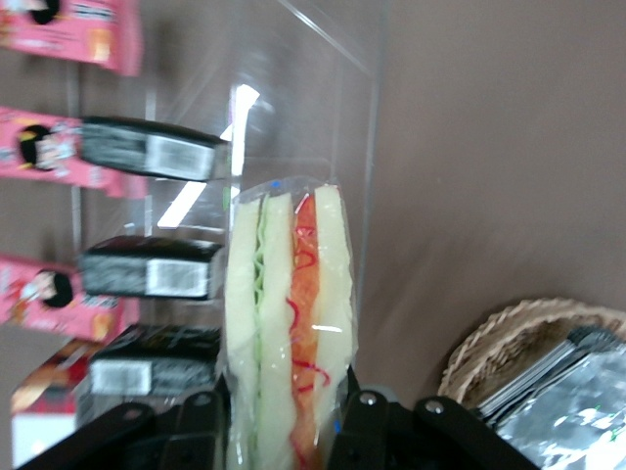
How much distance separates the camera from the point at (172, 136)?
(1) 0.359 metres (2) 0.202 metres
2
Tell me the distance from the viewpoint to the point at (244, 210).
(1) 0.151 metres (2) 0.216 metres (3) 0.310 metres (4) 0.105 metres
1
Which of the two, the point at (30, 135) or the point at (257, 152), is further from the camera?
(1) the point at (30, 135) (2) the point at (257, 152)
2
